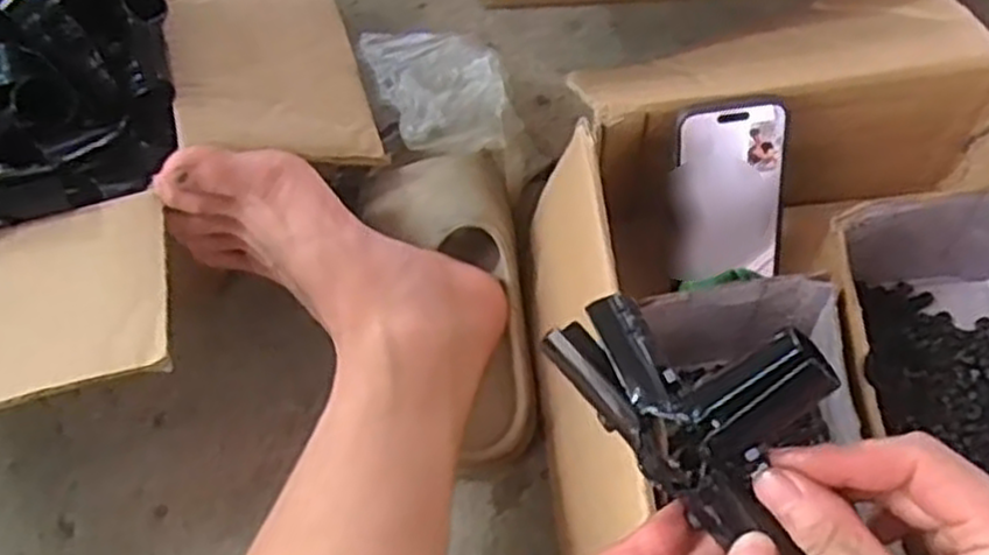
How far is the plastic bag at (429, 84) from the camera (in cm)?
64.1
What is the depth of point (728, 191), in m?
0.561
